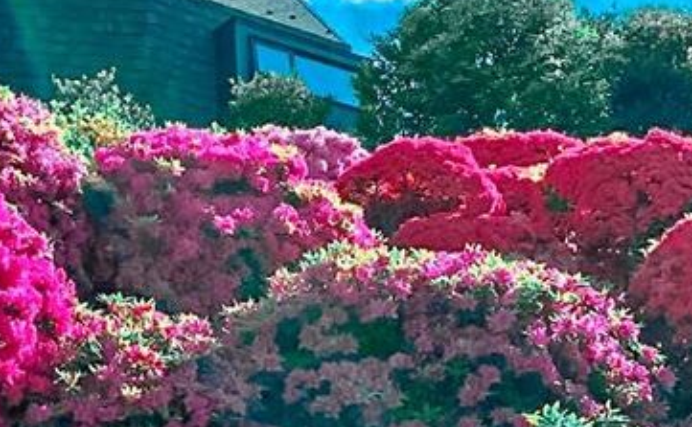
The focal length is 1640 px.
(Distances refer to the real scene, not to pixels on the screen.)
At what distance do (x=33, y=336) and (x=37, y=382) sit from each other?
0.23m

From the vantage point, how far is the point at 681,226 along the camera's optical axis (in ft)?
28.2

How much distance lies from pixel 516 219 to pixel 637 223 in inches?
29.1

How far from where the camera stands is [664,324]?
8066mm

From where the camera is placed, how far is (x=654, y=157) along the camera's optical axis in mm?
10484

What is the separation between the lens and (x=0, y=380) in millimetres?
6373

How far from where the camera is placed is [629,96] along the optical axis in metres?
29.9

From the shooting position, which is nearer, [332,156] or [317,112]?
[332,156]

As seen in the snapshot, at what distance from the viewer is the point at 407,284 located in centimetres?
691

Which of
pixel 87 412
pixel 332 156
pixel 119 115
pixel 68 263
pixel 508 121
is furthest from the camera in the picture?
pixel 508 121

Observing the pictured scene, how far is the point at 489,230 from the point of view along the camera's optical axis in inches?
399

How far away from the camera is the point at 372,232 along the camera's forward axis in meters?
9.43

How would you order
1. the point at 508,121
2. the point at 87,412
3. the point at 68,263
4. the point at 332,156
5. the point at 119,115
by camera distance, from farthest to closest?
the point at 508,121 → the point at 119,115 → the point at 332,156 → the point at 68,263 → the point at 87,412

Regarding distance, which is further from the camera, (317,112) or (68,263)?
(317,112)

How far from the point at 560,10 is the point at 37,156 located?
20847 mm

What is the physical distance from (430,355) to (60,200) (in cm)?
264

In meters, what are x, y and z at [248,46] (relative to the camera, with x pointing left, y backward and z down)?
(1.83, -30.78, -3.11)

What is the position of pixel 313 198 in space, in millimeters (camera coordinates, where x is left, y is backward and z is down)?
(176, -8875, -82)

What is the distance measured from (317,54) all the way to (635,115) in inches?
260

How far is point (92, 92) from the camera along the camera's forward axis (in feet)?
80.5

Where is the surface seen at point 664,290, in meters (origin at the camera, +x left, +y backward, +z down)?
(-1.55, -8.13, 0.38)

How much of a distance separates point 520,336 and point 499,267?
1.48 ft

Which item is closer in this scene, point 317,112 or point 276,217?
point 276,217
